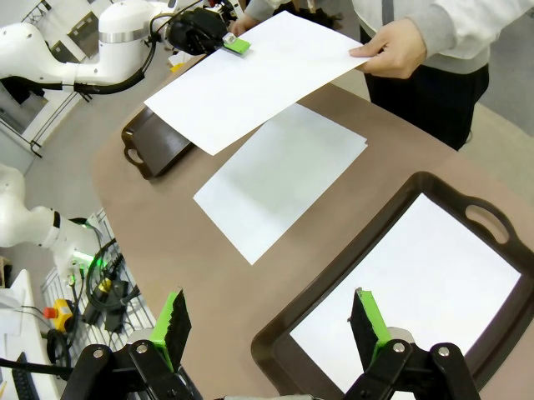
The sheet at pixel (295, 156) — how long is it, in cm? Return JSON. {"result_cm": 29.9}
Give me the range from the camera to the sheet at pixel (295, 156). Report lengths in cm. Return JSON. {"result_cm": 56.3}
